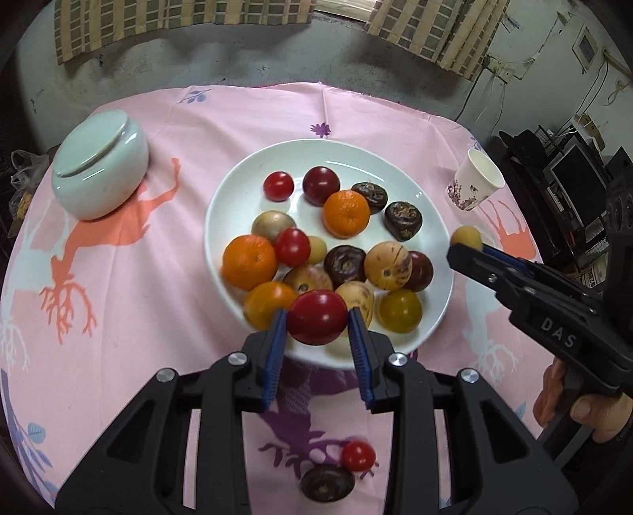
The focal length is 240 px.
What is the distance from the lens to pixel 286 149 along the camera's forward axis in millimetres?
265

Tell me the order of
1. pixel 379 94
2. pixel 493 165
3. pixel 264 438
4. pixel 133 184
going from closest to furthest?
pixel 264 438
pixel 133 184
pixel 493 165
pixel 379 94

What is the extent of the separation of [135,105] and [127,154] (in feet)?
0.73

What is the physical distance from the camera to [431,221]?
0.882ft

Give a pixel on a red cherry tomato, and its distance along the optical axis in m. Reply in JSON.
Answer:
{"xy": [316, 317], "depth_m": 0.119}

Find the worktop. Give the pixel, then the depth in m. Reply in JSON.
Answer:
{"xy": [118, 297], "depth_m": 0.170}

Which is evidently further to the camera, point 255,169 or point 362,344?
point 255,169

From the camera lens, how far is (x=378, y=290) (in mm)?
210

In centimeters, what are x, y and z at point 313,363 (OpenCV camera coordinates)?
(-0.2, 8.0, 16.3)

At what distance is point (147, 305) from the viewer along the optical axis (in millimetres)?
176

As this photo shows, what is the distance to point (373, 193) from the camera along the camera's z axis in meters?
0.26

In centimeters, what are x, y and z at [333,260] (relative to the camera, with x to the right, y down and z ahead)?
(1.5, 0.7, 21.5)

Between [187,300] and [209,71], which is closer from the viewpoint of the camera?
[187,300]

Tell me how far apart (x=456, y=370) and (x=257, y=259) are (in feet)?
0.78

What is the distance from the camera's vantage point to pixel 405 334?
198 mm

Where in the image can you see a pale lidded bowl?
(101, 174)

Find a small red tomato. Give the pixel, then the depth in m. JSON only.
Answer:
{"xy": [358, 455], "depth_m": 0.142}

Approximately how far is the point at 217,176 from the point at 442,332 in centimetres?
30.6

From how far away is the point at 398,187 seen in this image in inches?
11.37

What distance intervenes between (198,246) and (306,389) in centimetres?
16.3

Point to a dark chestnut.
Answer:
(326, 481)

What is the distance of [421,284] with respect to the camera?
0.21 m

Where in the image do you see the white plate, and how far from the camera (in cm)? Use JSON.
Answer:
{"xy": [237, 178], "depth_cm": 23.1}
